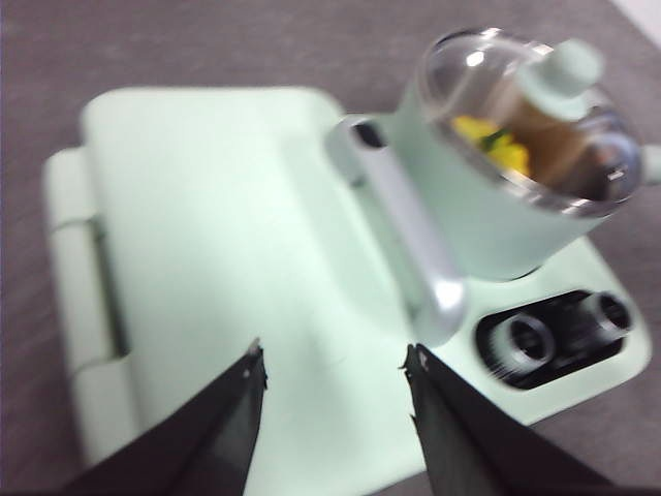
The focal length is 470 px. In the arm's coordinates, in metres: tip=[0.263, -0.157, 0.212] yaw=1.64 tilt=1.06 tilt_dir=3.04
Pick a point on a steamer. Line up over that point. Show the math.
Steamer: at (485, 221)
Spot straight below the gripper: (276, 461)
Offset right in the image ≈ 0.113 m
Offset up in the image ≈ 0.137 m
Image right, in the arm's axes = (cos(yaw), sin(yaw)) = (cos(1.64), sin(1.64)) = (-0.069, 0.998)
Image up, in the arm's axes = (-sin(yaw), cos(yaw)) = (-0.998, -0.069)
Move = offset right × image right + offset up × image up = 0.113 × (-0.069, 0.998) + 0.137 × (-0.998, -0.069) = (-0.145, 0.103) m
Goal = tip + move = (0.263, -0.157) + (-0.145, 0.103) = (0.118, -0.054) m
Length of the move = √((-0.145)² + 0.103²) = 0.178 m
Already lined up (within 0.02 m)? 0.178 ≥ 0.02, so no
